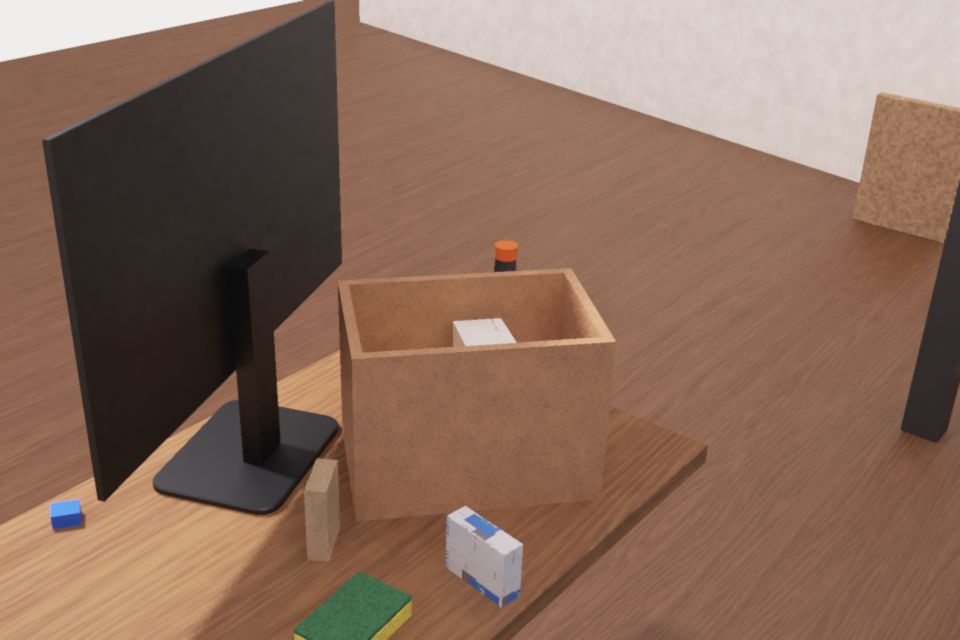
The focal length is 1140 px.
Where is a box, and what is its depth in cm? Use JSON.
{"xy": [322, 509], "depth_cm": 124.3}
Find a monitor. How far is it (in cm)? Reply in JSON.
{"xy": [197, 262], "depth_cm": 123.5}
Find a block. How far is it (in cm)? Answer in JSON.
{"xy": [66, 514], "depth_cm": 131.0}
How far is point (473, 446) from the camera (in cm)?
132.4
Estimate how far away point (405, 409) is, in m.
1.283
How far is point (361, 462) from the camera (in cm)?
130.5
